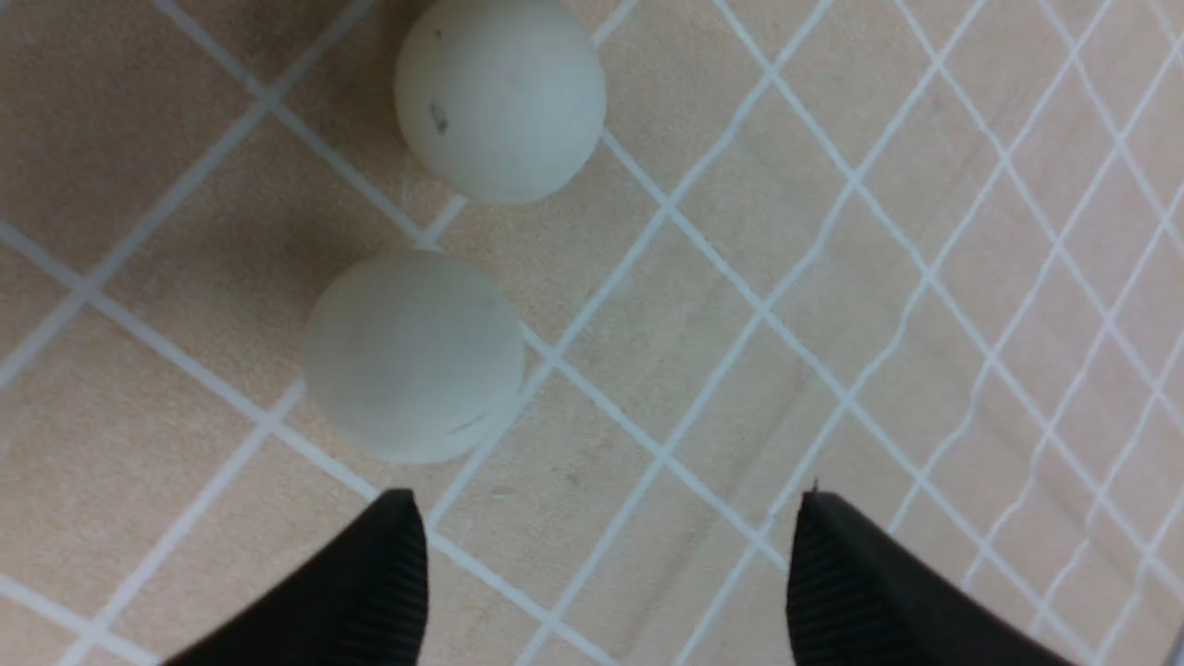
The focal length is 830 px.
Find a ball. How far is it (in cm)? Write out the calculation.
Position in the image: (499, 75)
Opposite edges: (395, 101), (605, 101)
Apparent size = 605 − 395 = 210 px
True size ≈ 3.7 cm
Depth = focal length × true size / apparent size = 830 × 3.7 / 210 = 14.6 cm
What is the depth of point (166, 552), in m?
0.150
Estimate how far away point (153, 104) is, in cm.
14.6
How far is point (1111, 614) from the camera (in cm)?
27.8
